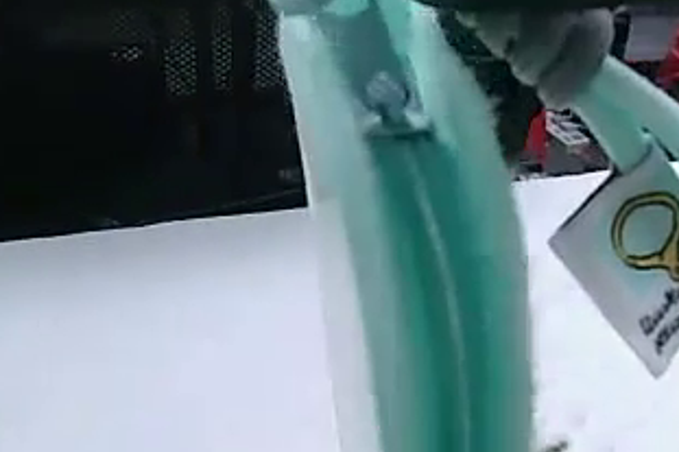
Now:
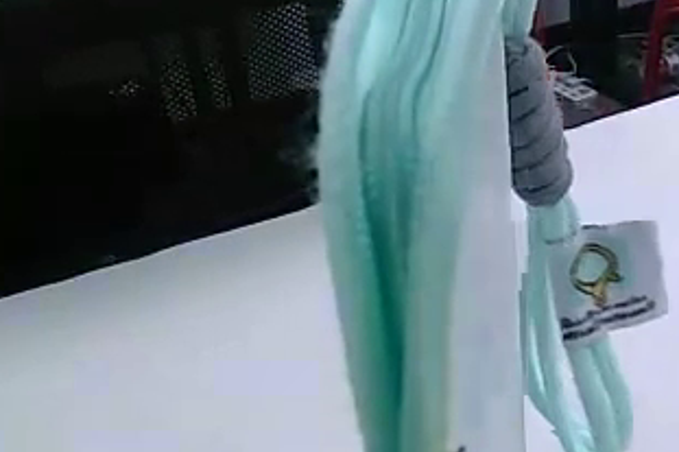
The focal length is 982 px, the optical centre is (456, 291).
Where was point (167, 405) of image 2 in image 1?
[130, 378]
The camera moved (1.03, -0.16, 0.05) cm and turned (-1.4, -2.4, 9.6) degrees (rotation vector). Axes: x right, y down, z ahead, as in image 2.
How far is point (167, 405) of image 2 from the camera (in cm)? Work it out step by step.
Match in image 1: (130, 378)
Lens distortion: small
With the camera's turn undone = (130, 378) rotated by (1.4, 2.4, -9.6) degrees = (192, 402)
Parallax in x = 192 − 167 = 25 px
Pixels from centre = 192 − 456 = -264 px
Depth = (focal length × move right − pixels from centre × move ahead) / parallax = (982 × 1.03 − (-264) × 0.05) / 25 = (1011.46 − (-13.2)) / 25 = 1024.66 / 25 = 41.0 cm
